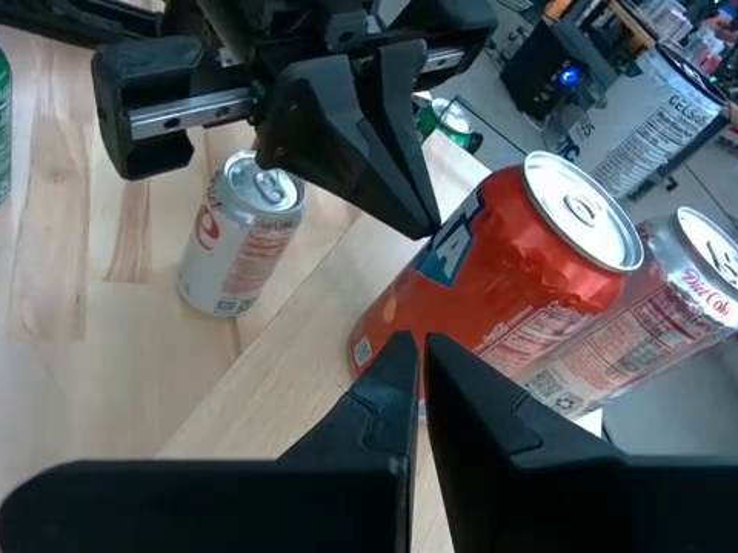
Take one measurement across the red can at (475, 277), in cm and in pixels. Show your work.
Real size ~ 5.9 cm
Endpoints: (435, 237), (548, 350)
Apparent size = sqrt((548 - 435)**2 + (350 - 237)**2) = 160 px
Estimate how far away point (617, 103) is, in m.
0.295
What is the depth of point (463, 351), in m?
0.095
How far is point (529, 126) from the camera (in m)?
3.355
